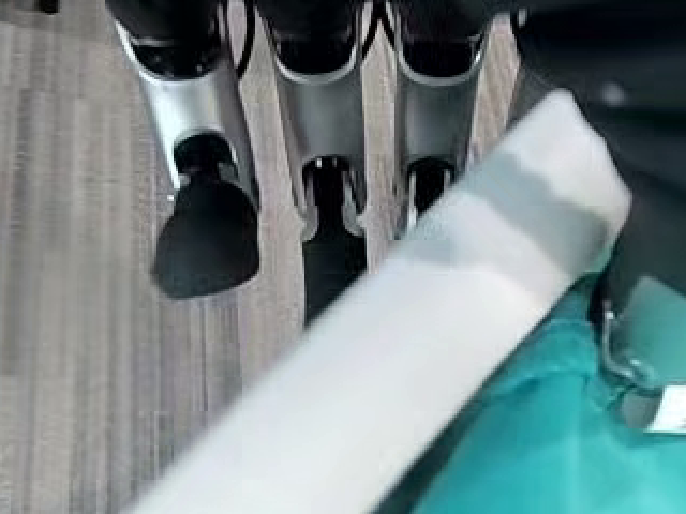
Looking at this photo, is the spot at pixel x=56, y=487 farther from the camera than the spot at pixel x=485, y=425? yes
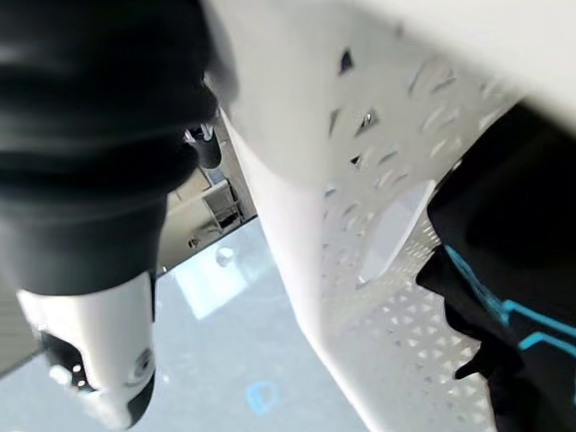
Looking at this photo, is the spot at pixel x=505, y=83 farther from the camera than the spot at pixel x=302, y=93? yes
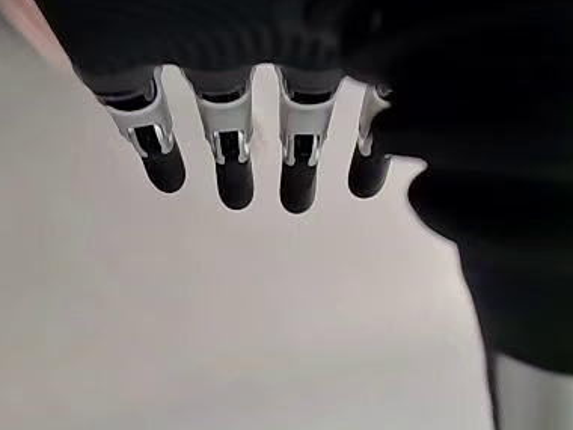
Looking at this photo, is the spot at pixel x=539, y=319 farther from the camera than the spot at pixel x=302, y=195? no
